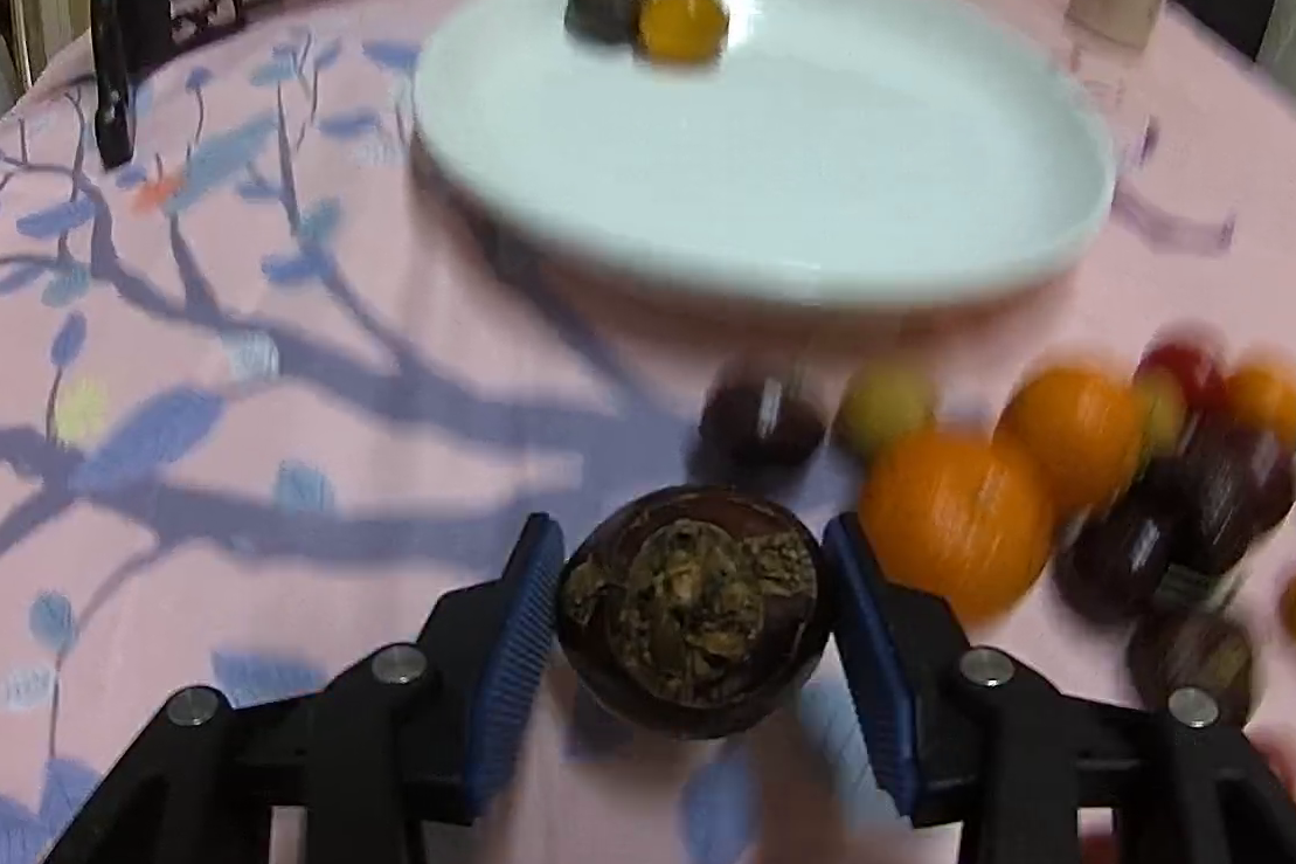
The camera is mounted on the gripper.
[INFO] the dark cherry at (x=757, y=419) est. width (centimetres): 2.7
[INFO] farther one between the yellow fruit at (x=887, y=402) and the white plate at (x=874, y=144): white plate
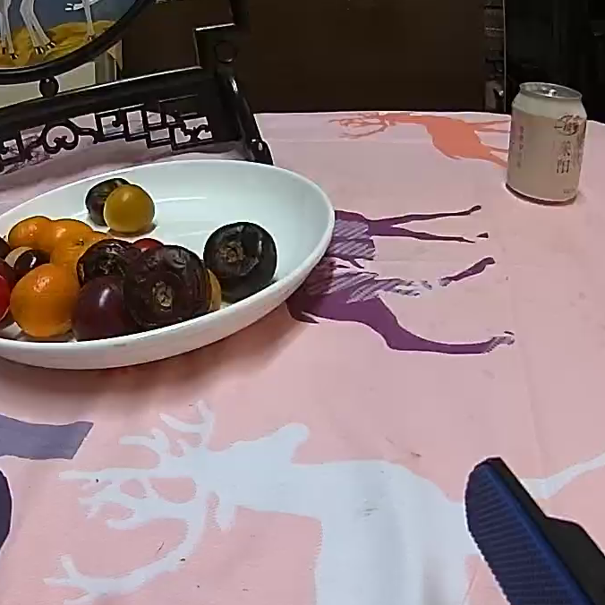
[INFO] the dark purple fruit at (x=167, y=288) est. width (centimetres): 3.9
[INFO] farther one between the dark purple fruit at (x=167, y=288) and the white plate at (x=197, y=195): white plate
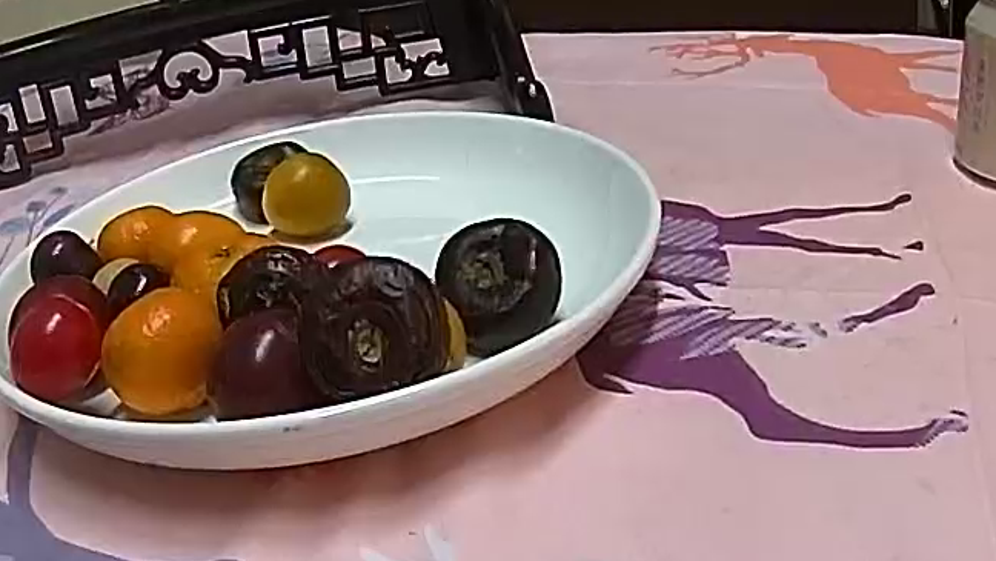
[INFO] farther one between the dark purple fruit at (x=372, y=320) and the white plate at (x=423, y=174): white plate
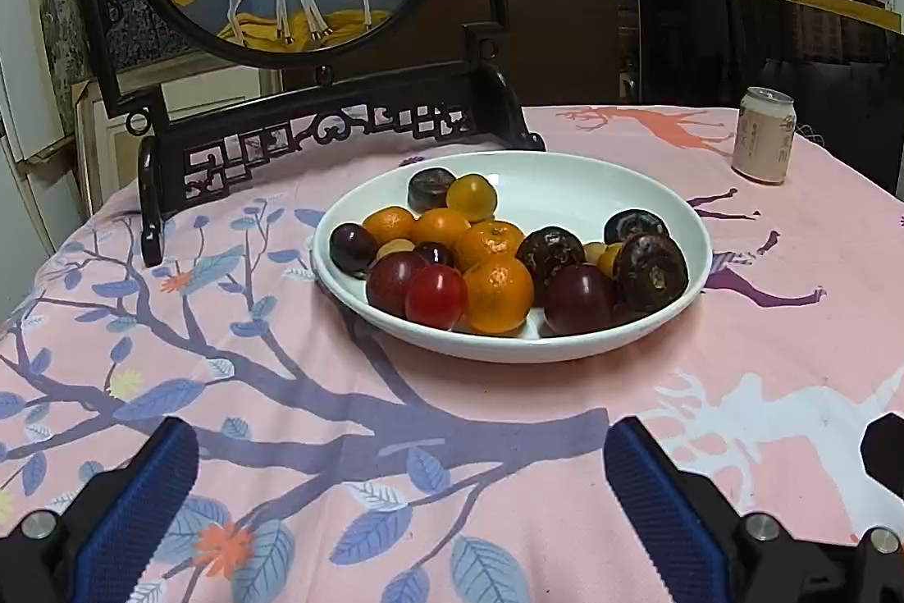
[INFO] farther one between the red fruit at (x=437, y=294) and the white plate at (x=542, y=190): white plate
